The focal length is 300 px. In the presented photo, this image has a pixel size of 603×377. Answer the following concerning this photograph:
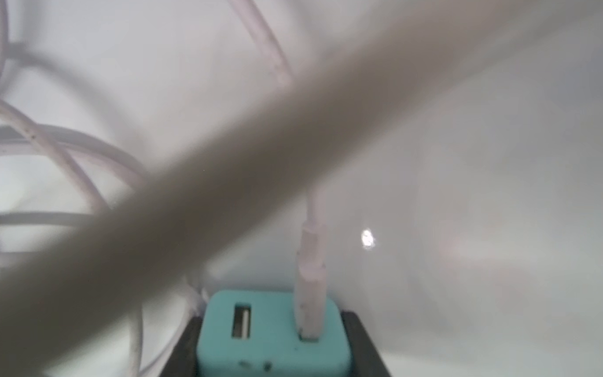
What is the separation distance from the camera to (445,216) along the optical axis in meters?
0.097

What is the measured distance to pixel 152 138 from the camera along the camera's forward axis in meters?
0.081

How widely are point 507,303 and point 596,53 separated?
70 mm

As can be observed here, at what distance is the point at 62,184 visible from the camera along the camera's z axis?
0.083 m

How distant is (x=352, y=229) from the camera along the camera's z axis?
0.096 metres

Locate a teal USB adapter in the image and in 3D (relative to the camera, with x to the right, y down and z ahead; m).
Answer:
(272, 370), at (-0.008, 0.041, 0.074)

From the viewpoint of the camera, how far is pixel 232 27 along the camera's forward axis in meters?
0.073

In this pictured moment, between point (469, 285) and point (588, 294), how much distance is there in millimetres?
35

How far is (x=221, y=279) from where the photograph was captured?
99 millimetres

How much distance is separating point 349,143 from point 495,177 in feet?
0.140

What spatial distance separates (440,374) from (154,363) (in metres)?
0.104

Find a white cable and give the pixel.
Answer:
(312, 283)

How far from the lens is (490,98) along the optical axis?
0.085m

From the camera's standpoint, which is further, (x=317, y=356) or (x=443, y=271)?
(x=443, y=271)

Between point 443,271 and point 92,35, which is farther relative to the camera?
point 443,271

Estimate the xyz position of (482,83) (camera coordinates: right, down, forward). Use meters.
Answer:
(0.046, -0.026, 0.084)

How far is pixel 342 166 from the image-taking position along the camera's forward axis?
88 mm

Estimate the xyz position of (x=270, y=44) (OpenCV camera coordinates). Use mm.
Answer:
(-9, -35, 75)
